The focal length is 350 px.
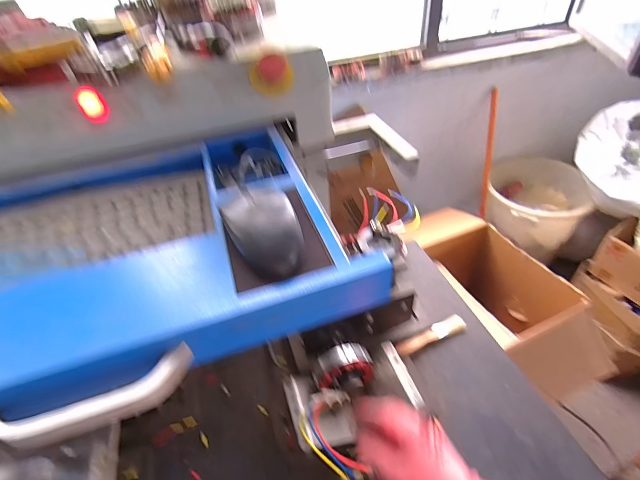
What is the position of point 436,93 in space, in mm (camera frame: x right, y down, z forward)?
(434, -545, 1316)

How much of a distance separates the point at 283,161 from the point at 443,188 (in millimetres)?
1187

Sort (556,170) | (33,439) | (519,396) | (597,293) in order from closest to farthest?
(33,439), (519,396), (597,293), (556,170)

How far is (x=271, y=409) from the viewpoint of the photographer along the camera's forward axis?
56.3cm

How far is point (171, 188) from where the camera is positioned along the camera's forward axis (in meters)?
0.411

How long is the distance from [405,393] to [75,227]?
1.542ft

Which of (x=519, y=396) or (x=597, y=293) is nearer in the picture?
(x=519, y=396)

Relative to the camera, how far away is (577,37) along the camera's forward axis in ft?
4.127

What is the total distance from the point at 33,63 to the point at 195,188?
23.7 centimetres

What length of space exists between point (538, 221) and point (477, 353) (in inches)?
36.83

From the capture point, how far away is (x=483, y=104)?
1.364m

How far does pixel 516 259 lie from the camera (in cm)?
116.8

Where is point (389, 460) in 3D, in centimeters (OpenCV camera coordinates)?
(7.2, 22.8, 36.6)

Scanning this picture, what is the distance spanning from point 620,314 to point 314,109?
128.3 cm

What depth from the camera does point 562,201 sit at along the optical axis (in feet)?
5.137

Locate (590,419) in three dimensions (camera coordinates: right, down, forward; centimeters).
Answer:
(91.2, 60.7, 119.4)

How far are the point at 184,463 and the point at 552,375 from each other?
1.254 meters

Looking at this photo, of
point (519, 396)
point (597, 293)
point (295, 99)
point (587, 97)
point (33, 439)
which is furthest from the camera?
point (587, 97)

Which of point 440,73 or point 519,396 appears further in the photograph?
point 440,73

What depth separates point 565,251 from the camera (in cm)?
181.6

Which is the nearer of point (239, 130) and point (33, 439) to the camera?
point (33, 439)

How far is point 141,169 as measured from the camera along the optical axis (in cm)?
43.0

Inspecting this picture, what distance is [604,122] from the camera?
126.5cm
